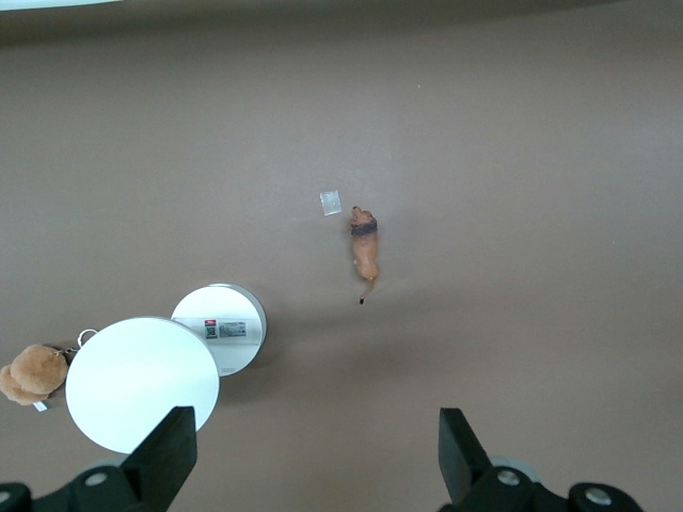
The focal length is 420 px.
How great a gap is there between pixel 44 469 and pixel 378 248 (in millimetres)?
545

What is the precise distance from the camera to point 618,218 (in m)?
0.577

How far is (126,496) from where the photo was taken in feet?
0.308

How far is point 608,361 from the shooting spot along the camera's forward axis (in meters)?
0.591

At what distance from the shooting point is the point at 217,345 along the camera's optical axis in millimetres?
527

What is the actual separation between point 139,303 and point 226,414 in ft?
0.629

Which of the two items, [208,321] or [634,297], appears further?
[634,297]

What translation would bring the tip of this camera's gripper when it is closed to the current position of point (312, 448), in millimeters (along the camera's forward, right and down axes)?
(412, -35, 201)

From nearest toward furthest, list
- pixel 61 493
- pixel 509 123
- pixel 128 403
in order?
pixel 61 493 < pixel 128 403 < pixel 509 123

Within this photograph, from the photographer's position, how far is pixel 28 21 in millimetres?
518

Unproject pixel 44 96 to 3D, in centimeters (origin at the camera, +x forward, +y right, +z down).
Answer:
(52.5, -38.5, -21.0)

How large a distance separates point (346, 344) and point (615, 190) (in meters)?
0.433

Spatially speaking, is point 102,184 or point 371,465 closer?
point 102,184

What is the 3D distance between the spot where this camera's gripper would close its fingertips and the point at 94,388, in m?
0.260

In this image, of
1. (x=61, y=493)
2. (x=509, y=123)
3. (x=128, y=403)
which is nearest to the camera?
(x=61, y=493)

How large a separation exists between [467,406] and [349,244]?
0.285 meters

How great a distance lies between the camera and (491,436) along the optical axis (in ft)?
1.933

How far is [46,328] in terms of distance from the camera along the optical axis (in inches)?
21.46

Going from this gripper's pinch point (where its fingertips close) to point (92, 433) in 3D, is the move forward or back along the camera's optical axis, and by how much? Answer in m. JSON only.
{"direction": "forward", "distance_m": 0.169}

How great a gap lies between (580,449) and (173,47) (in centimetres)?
79.2

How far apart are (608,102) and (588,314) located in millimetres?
295

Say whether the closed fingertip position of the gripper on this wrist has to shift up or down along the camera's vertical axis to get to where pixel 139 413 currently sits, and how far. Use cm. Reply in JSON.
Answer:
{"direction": "down", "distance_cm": 6.5}

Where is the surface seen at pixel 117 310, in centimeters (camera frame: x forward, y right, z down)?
(54.9, -30.3, 6.7)

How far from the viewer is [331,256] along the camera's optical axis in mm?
560

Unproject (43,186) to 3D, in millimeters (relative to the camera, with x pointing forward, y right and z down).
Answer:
(532, -392, -97)

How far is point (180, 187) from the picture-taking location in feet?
1.778
